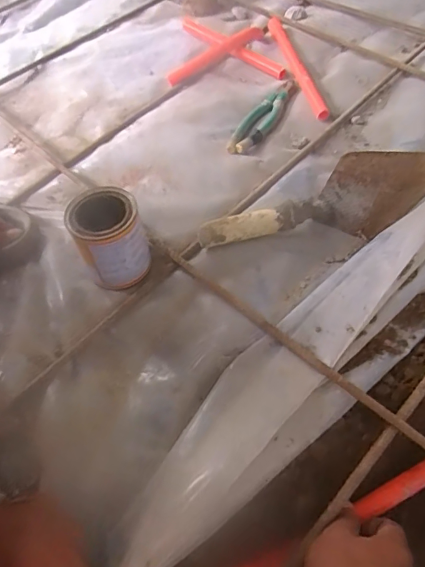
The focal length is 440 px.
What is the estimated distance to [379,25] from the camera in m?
0.926

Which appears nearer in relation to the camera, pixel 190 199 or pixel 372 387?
pixel 372 387

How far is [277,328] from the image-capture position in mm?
501

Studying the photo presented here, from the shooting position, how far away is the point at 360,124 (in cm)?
74.2

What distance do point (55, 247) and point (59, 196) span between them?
0.373 feet

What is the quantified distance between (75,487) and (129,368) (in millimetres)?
137

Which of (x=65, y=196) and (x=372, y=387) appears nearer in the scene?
(x=372, y=387)

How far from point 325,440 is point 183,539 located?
6.84 inches

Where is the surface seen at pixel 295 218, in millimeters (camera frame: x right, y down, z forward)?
(106, -83, 568)

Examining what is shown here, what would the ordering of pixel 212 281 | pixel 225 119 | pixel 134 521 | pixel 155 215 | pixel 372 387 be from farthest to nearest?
pixel 225 119 > pixel 155 215 > pixel 212 281 > pixel 372 387 > pixel 134 521

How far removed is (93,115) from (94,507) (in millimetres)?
673

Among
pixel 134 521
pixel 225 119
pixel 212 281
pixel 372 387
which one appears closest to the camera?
pixel 134 521

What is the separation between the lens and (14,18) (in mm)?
1103

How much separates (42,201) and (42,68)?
0.397m

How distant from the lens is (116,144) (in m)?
0.749

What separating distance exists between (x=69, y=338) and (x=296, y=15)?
84.1 centimetres

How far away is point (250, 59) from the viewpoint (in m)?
0.868

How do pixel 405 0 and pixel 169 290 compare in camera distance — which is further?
pixel 405 0

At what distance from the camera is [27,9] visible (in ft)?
3.714

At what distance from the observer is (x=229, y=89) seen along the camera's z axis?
0.823 meters

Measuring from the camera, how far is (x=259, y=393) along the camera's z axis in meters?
0.438

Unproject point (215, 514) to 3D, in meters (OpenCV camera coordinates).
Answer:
(0.003, 0.196, 0.368)

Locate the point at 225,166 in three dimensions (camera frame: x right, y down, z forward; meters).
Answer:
(0.021, -0.181, 0.689)
